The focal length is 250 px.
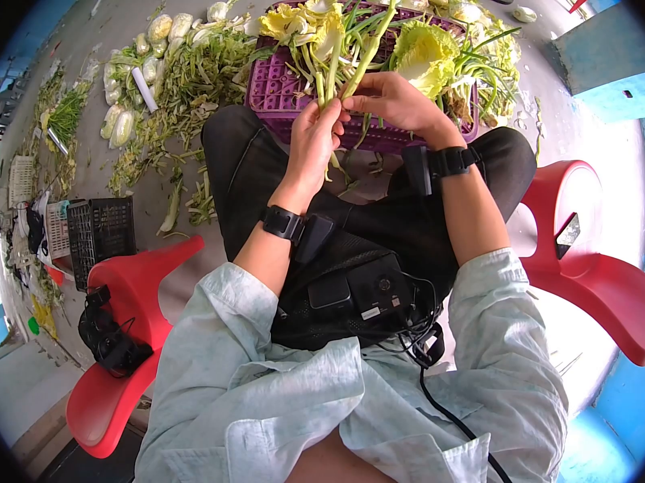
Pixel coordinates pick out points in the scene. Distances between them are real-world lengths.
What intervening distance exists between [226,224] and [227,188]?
0.204 feet

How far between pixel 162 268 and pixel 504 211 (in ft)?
3.081

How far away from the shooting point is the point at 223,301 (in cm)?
29.6

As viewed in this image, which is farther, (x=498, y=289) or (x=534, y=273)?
(x=534, y=273)

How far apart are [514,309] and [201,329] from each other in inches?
15.75

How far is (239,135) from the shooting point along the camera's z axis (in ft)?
1.299

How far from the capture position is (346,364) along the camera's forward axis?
0.684 feet

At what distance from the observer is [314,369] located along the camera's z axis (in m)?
0.199

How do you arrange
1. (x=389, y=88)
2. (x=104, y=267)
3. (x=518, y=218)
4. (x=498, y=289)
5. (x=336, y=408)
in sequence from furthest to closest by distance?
(x=518, y=218), (x=104, y=267), (x=389, y=88), (x=498, y=289), (x=336, y=408)

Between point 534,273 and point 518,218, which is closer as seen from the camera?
point 534,273

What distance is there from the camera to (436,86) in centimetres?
42.4

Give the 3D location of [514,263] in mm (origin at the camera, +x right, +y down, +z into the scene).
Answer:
(258, 28, 259)

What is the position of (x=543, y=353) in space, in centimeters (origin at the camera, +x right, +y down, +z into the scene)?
(25.3, 12.8, 17.5)

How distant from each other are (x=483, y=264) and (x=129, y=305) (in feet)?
2.973

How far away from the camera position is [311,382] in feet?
0.636

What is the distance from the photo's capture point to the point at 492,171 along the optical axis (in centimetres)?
31.5

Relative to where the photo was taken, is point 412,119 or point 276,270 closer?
point 412,119

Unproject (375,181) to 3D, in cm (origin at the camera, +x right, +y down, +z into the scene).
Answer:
(19.9, -22.9, 90.8)

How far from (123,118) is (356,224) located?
51.13 inches

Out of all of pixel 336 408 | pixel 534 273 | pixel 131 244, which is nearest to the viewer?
pixel 336 408

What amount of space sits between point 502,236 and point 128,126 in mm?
1514

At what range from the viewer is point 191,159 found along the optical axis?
945 millimetres

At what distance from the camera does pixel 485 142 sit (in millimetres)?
334
